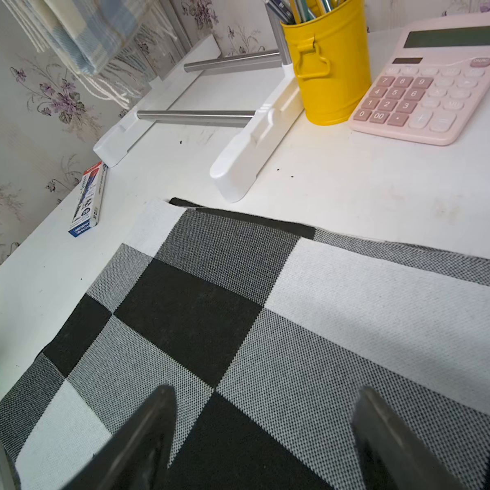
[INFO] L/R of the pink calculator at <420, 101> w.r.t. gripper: Right.
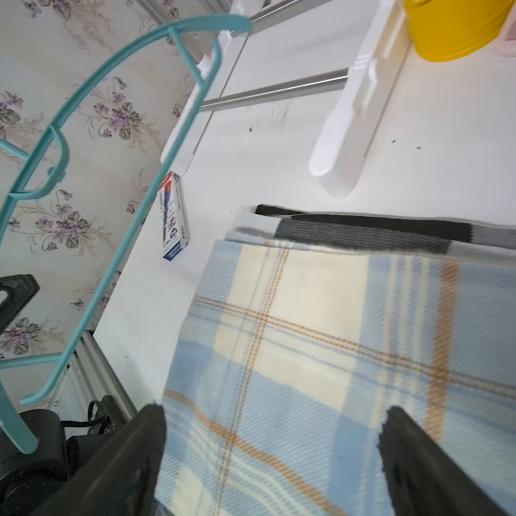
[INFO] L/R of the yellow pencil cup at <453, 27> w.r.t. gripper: Right.
